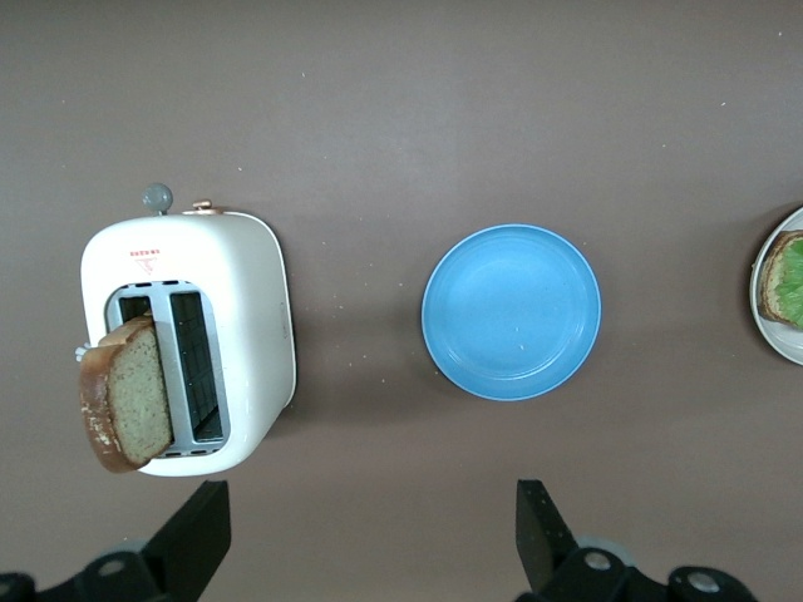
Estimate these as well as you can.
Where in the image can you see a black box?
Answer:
Not in frame
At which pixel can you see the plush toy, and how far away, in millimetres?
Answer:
Not in frame
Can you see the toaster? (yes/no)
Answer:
Yes
